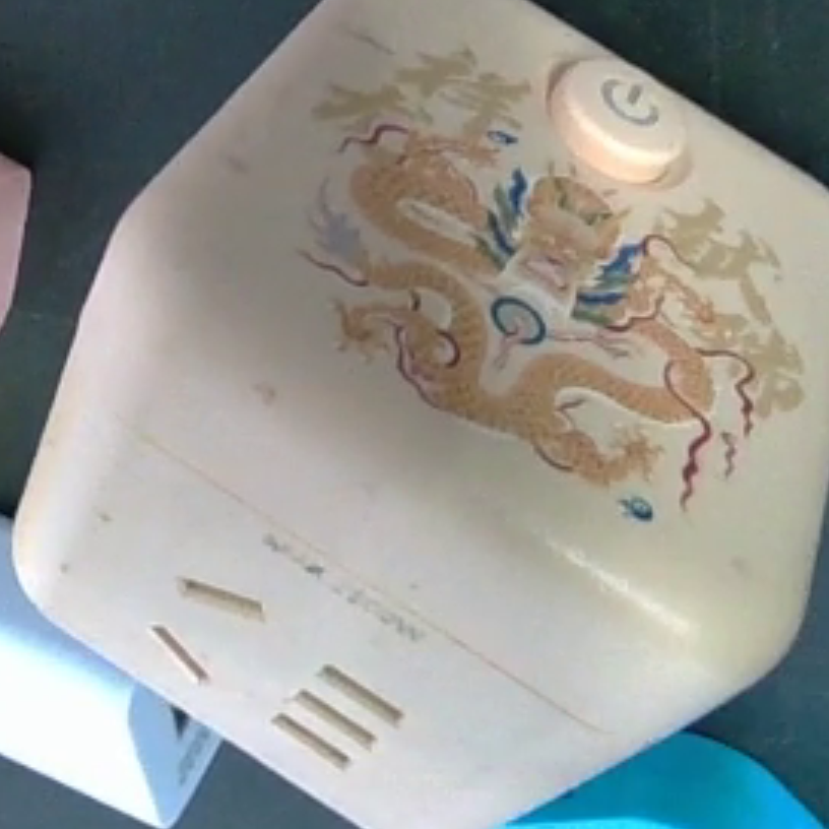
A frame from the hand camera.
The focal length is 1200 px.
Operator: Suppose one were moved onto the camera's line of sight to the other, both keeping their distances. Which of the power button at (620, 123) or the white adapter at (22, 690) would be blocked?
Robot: The white adapter.
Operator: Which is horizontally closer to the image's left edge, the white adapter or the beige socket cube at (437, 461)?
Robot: The white adapter.
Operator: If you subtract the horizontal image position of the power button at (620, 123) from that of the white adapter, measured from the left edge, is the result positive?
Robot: No.
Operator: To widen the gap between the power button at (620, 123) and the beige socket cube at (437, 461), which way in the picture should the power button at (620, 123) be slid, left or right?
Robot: Right.
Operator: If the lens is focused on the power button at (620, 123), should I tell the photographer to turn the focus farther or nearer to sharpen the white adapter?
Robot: Farther.
